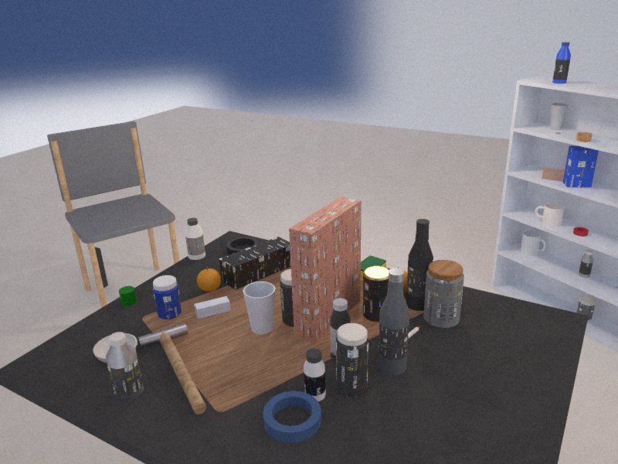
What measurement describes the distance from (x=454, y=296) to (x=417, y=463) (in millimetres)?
426

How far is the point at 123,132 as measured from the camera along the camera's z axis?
107.27 inches

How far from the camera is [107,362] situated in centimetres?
105.3

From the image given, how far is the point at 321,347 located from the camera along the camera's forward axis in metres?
1.224

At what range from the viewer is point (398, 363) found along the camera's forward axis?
1119 millimetres

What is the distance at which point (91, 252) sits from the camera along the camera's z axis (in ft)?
7.991

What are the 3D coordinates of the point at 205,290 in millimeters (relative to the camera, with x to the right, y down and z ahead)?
(-278, 156, 1444)

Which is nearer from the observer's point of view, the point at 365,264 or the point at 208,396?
the point at 208,396

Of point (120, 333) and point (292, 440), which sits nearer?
point (292, 440)

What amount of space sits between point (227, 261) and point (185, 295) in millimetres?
144

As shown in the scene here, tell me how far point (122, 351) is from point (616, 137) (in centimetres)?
210.9

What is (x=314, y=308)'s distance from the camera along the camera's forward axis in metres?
1.196

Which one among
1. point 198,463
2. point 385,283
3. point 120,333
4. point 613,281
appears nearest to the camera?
point 198,463

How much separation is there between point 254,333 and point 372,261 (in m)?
0.416

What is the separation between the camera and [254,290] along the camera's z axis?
50.80 inches

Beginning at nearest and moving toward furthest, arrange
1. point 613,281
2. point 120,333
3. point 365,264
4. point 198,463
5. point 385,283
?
point 198,463 < point 120,333 < point 385,283 < point 365,264 < point 613,281

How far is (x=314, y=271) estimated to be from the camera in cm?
115.8

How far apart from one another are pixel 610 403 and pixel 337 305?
1.475 meters

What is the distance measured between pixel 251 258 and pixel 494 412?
2.407 ft

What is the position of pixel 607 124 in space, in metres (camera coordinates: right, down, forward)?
(1.243, -0.449, 2.245)

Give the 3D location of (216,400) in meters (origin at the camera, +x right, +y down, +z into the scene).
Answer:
(-0.185, 0.336, 1.079)

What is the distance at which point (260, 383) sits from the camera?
112.1 cm

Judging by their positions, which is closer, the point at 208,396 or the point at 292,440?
the point at 292,440
